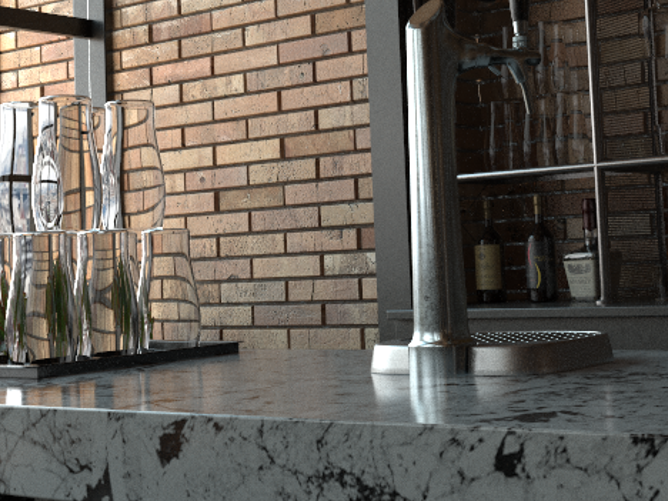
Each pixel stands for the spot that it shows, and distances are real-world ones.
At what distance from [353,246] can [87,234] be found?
1735 mm

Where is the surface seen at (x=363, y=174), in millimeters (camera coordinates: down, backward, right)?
(-220, -3687, 85)

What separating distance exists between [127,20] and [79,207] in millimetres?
2474

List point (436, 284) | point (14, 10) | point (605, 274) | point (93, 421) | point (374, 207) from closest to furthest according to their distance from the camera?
1. point (93, 421)
2. point (436, 284)
3. point (605, 274)
4. point (374, 207)
5. point (14, 10)

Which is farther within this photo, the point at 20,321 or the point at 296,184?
the point at 296,184

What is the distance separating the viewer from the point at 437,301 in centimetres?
154

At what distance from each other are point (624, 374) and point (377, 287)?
2206 mm

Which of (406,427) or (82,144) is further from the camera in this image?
(82,144)

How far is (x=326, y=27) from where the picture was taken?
3760 millimetres

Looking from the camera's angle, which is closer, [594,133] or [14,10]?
[594,133]

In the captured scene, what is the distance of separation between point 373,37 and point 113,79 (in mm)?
1140

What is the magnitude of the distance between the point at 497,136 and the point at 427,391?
2235 millimetres

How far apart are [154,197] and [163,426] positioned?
0.78 meters

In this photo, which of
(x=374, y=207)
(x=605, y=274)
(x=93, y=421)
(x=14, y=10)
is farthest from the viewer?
(x=14, y=10)

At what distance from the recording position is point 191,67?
4.13 metres

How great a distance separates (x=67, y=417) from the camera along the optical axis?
1.44 meters

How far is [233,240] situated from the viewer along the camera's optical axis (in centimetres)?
402

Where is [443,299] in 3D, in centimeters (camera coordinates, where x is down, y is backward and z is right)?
(6, -153, 13)

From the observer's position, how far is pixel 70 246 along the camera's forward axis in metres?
2.10

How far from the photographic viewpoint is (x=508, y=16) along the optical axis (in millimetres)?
3795

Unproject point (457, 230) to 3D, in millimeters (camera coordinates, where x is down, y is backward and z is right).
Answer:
(-24, -1554, 152)

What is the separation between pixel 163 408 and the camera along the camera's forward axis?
138 cm

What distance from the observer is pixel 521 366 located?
1.50m
